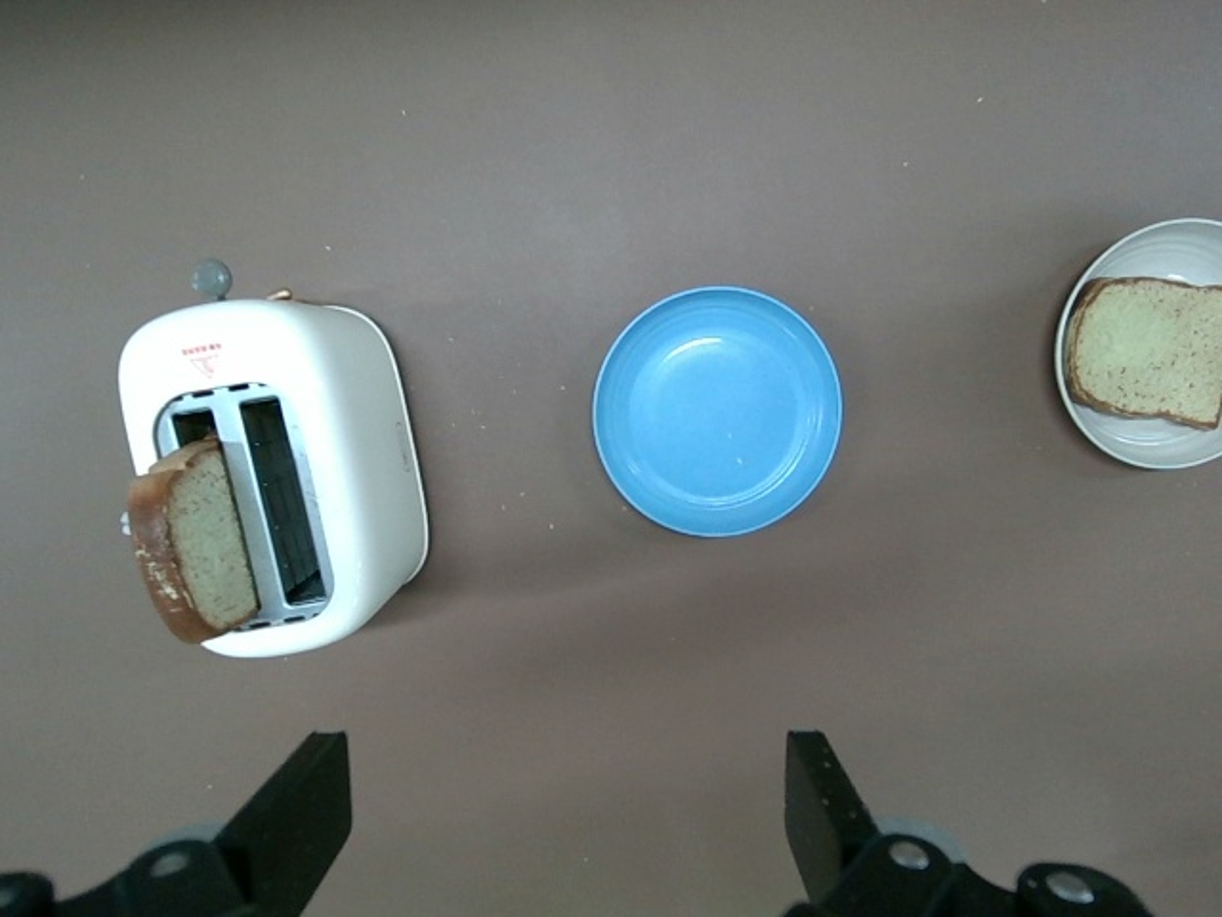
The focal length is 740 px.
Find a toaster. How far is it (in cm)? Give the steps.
Position in the image: (291, 381)
Edge pixels: (242, 301), (313, 647)
Apparent span = sqrt((313 - 242)^2 + (647 - 301)^2) = 353 px
Real span ≈ 21.7 cm
Distance from the camera = focal length * real span / apparent span = 740 * 21.7 / 353 = 45.5 cm
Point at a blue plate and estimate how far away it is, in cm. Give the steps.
Position in the image: (718, 386)
Edge pixels: (592, 411), (841, 411)
Apparent span = 841 - 592 = 249 px
Real span ≈ 20.0 cm
Distance from the camera = focal length * real span / apparent span = 740 * 20.0 / 249 = 59.4 cm
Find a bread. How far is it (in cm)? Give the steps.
Position in the image: (184, 520)
Edge pixels: (167, 455), (212, 636)
Apparent span = sqrt((212 - 167)^2 + (636 - 455)^2) = 187 px
Real span ≈ 10.4 cm
Distance from the camera = focal length * real span / apparent span = 740 * 10.4 / 187 = 41.2 cm
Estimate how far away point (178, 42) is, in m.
0.563
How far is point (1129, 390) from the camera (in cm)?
59.4
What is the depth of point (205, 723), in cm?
64.1
